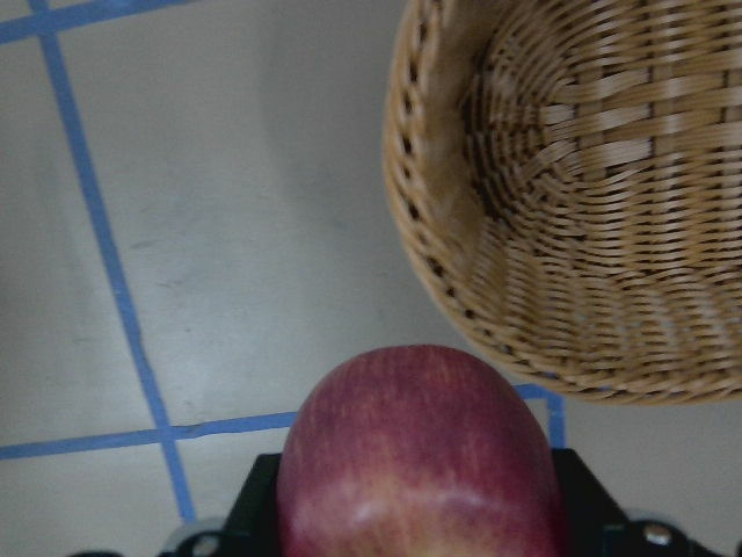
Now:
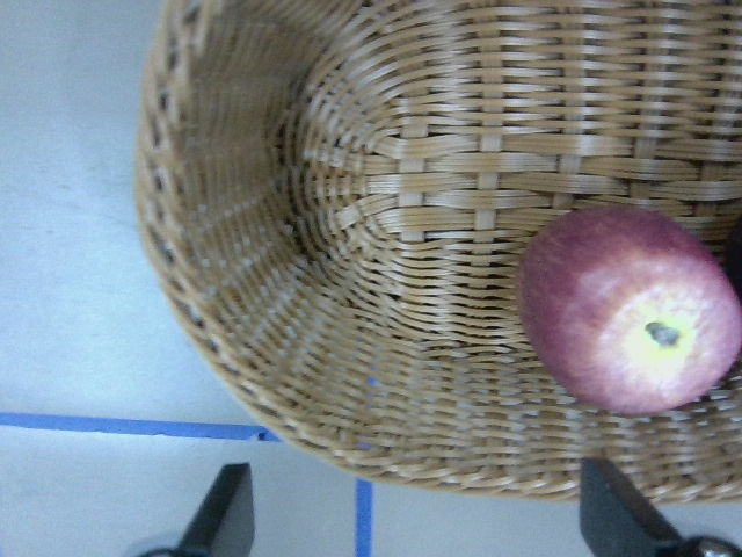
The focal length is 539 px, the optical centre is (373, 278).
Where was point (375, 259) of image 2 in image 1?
[559, 204]
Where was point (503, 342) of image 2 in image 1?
[685, 264]
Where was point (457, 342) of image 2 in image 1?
[642, 272]
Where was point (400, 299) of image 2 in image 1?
[585, 239]
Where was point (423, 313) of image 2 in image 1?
[608, 248]
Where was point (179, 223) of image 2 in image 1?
[420, 182]
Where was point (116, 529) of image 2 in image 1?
hidden
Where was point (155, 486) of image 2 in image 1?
hidden
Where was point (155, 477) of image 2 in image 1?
hidden
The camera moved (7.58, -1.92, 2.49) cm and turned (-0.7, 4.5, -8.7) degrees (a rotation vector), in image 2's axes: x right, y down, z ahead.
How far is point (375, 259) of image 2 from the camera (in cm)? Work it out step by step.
Same point in image 1: (559, 204)
Lens distortion: small
Without the rotation = (559, 204) rotated by (0.7, -4.5, 8.7) degrees = (522, 224)
Shift in x = 522 - 375 = 147 px
Pixels from centre = 522 - 373 = 149 px
Depth = (focal length * move right - pixels from centre * move ahead) / shift = (539 * 7.58 - 149 * 2.49) / 147 = (4085.62 - 371.01) / 147 = 3714.61 / 147 = 25.3 cm
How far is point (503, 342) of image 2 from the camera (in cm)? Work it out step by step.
Same point in image 1: (685, 264)
Lens distortion: small
Without the rotation = (685, 264) rotated by (0.7, -4.5, 8.7) degrees = (630, 300)
Shift in x = 630 - 503 = 127 px
Pixels from centre = 630 - 373 = 257 px
Depth = (focal length * move right - pixels from centre * move ahead) / shift = (539 * 7.58 - 257 * 2.49) / 127 = (4085.62 - 639.93) / 127 = 3445.69 / 127 = 27.1 cm
